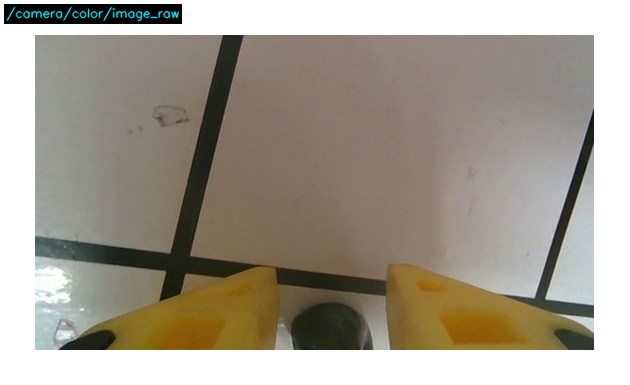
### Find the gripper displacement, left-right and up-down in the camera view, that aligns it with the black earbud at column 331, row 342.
0 mm to the left and 12 mm down in the end effector's frame.

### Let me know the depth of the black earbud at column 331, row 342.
It's 94 mm away.

